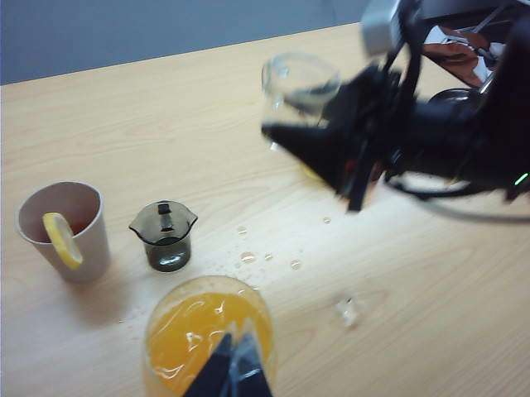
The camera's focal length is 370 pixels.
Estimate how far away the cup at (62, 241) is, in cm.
39.3
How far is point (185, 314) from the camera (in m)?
0.220
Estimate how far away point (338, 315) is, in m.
0.415
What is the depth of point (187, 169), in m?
0.536
